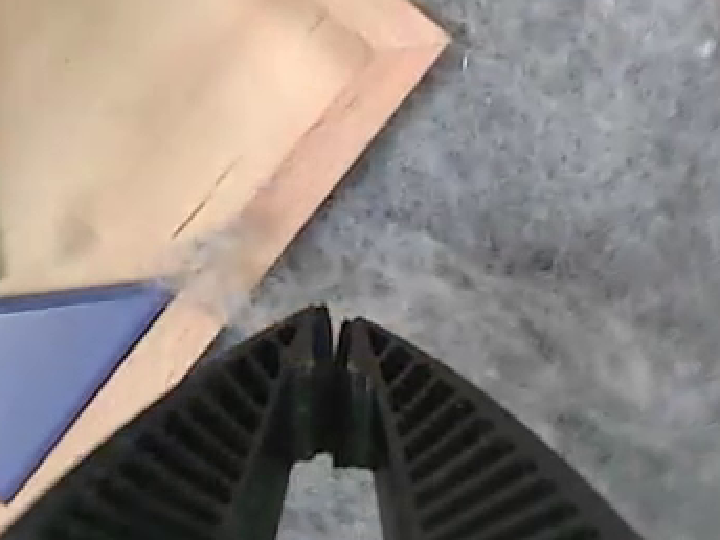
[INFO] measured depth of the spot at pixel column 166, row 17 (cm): 17
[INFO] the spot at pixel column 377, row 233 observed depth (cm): 18
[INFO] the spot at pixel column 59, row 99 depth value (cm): 17
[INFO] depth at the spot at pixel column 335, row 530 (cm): 18
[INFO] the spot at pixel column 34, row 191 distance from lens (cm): 17
